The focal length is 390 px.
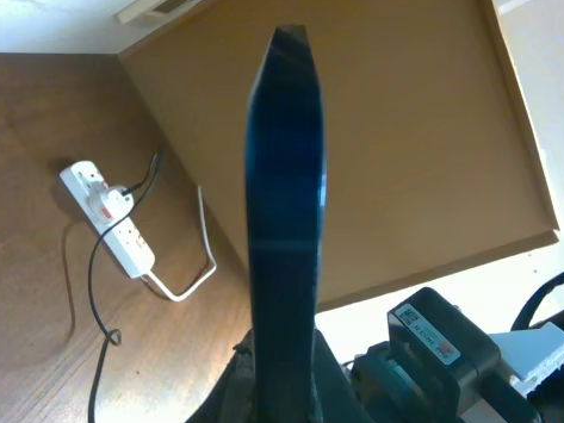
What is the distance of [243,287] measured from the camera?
1.04 meters

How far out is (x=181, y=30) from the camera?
89.6cm

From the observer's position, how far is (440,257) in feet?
3.17

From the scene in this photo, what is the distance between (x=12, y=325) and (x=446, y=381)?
475 mm

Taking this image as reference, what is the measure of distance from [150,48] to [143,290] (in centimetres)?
58.3

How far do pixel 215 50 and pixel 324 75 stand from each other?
0.857 feet

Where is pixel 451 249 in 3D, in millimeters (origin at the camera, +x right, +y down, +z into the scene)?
(425, 96, 956)

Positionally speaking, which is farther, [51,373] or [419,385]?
[51,373]

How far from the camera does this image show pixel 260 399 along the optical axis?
6.3cm

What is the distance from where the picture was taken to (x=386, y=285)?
1007 mm

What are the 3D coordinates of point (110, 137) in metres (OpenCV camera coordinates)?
(-0.334, -0.144, 0.764)

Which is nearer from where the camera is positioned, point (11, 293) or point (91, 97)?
point (11, 293)

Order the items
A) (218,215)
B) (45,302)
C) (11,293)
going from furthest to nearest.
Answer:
(218,215) > (45,302) > (11,293)

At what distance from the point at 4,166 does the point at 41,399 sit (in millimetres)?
300

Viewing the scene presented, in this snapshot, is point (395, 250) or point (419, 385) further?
point (395, 250)

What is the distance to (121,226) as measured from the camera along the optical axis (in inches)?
25.23

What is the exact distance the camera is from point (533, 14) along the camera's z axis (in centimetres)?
180.3

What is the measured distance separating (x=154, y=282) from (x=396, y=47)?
2.268ft

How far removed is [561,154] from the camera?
2.00 m

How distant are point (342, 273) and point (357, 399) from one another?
0.99 metres

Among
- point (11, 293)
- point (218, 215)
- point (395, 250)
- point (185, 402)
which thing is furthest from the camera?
point (218, 215)

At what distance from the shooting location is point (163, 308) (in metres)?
0.70

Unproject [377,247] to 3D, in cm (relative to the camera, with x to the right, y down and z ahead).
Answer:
(24.5, 9.2, 98.5)
